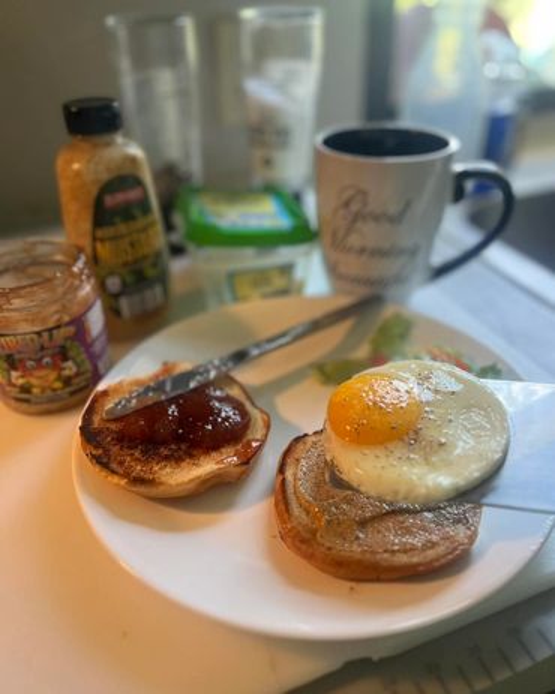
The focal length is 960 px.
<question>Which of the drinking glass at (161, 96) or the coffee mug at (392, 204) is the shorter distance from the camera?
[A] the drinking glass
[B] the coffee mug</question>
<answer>[B] the coffee mug</answer>
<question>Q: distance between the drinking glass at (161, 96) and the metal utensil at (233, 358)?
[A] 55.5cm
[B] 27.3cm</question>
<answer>[B] 27.3cm</answer>
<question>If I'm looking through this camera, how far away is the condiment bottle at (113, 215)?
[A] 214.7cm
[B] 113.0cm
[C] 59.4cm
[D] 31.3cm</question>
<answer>[C] 59.4cm</answer>
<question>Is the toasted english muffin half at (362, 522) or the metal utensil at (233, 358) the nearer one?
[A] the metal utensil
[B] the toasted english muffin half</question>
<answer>[B] the toasted english muffin half</answer>
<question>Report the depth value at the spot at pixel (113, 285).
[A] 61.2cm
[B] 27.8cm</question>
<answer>[A] 61.2cm</answer>
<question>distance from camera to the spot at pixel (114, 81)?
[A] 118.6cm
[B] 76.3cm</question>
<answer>[B] 76.3cm</answer>
